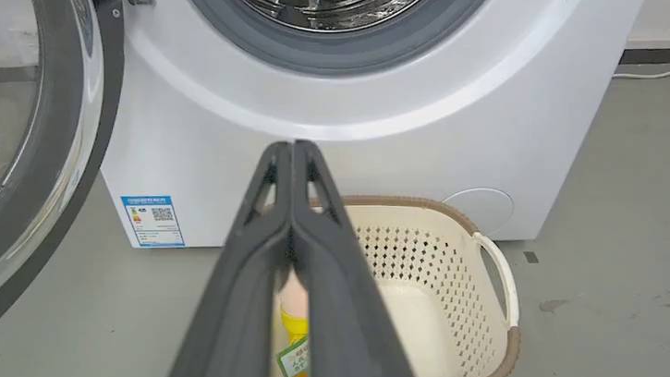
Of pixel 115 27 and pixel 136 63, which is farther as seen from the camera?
pixel 136 63

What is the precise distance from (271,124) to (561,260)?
0.496 m

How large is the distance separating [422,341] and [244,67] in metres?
0.412

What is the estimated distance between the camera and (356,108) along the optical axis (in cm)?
53.4

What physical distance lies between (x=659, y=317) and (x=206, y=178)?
0.644 metres

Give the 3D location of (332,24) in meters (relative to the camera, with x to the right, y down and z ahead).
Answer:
(-0.004, -0.195, 0.521)

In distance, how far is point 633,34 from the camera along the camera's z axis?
106.7 centimetres

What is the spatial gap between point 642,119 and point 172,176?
0.959 metres

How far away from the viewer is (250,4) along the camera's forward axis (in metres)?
0.465

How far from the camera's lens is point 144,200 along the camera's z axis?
1.992 feet

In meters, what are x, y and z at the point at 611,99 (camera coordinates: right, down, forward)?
(0.613, -0.198, 1.019)

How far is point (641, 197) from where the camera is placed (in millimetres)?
818

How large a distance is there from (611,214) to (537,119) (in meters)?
0.358

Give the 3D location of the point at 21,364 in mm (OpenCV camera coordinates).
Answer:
(-414, 234, 592)

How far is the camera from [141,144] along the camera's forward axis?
537 mm

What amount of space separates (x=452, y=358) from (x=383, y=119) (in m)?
0.306

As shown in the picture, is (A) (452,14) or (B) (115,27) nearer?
(B) (115,27)

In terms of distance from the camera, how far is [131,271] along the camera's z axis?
2.269 ft

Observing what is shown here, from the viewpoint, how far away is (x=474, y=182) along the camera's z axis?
0.609 meters

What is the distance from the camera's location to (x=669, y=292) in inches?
27.17

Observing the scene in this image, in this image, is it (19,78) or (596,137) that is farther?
(596,137)

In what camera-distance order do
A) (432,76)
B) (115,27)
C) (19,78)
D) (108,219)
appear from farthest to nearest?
(108,219)
(432,76)
(115,27)
(19,78)

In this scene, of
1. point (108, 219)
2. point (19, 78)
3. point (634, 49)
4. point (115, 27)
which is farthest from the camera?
point (634, 49)
